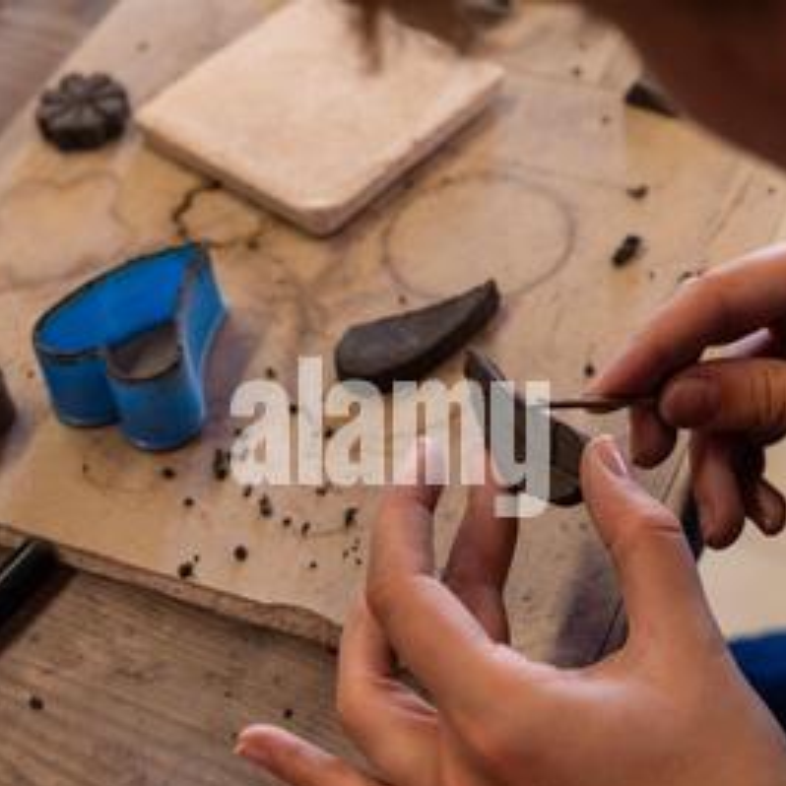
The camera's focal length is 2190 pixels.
(1) Grasp planning: width of the dark clay piece @ (415, 338)?
A. 3.2 inches B. 1.5 inches C. 6.9 inches D. 0.7 inches
Solution: D
(2) Please estimate the real-world length of the dark clay piece @ (415, 338), taking its longest visible dimension.
A. 3.4 inches B. 1.9 inches
Solution: B
(3) How far is the dark clay piece @ (415, 338) from me, looking through this camera?
A. 23.7 inches B. 44.0 inches
Solution: A
